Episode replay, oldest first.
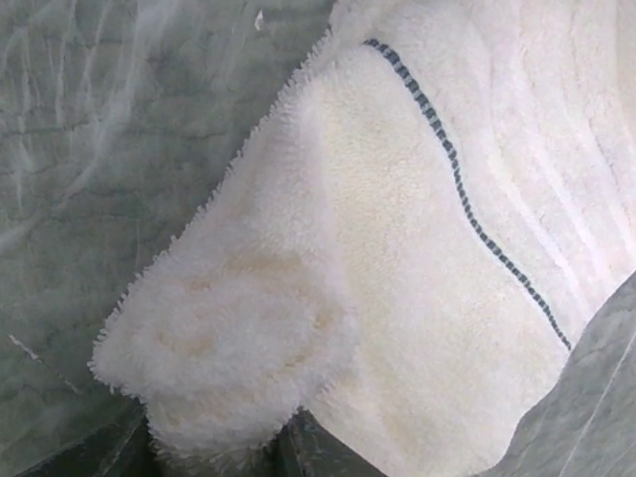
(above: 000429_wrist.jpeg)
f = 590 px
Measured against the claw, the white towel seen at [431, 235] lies right.
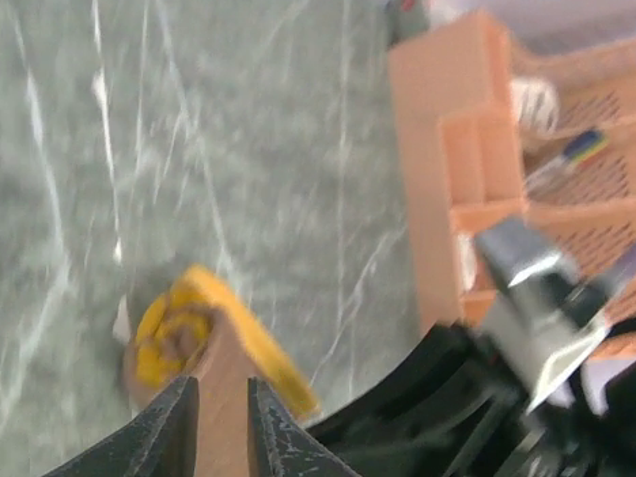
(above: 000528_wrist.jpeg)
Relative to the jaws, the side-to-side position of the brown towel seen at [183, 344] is 23 millimetres to the left.
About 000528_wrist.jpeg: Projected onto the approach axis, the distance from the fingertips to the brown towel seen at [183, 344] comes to 86 millimetres.
